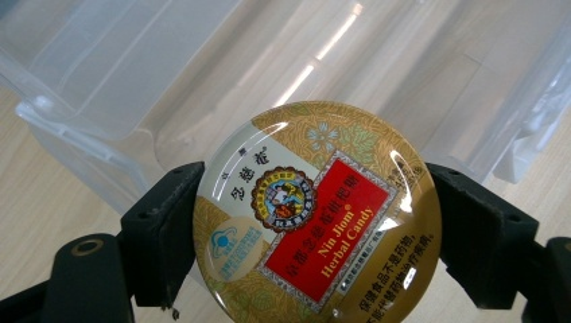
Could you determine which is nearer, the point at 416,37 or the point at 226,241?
the point at 226,241

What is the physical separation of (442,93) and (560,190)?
0.106 m

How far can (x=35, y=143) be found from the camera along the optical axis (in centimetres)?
23.9

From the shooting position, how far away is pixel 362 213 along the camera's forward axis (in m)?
0.077

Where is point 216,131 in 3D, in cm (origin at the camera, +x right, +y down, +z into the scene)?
(-5.5, -2.4, 23.0)

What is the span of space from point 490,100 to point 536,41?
0.062m

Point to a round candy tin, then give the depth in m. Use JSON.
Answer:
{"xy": [317, 217], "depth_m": 0.078}

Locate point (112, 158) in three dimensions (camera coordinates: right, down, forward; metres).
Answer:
(-0.067, -0.001, 0.112)

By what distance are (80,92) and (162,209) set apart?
0.236 m

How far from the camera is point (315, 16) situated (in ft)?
0.794

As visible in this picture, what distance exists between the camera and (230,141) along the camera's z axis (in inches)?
3.19

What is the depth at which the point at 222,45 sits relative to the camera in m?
0.243

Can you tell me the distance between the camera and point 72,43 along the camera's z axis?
0.253 meters

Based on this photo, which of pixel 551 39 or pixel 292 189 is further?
pixel 551 39

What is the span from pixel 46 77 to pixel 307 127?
0.278m

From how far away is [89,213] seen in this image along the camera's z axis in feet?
0.737

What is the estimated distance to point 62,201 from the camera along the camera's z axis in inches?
8.97

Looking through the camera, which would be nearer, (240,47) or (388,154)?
(388,154)
